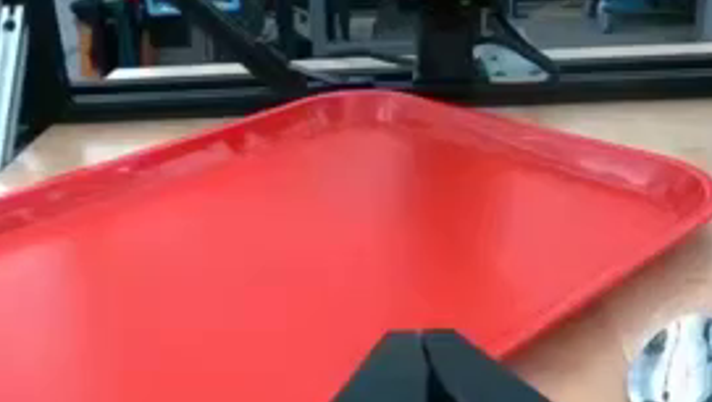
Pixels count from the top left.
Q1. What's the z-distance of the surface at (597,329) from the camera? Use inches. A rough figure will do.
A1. About 16 in.

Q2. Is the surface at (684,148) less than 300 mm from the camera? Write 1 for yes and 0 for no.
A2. 0

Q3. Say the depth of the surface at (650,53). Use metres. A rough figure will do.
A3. About 0.78 m.

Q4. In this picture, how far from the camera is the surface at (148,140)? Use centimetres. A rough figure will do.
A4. About 70 cm.

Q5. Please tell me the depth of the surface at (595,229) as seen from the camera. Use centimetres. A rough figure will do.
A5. About 50 cm.

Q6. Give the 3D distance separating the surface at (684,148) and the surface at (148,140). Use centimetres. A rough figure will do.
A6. About 41 cm.

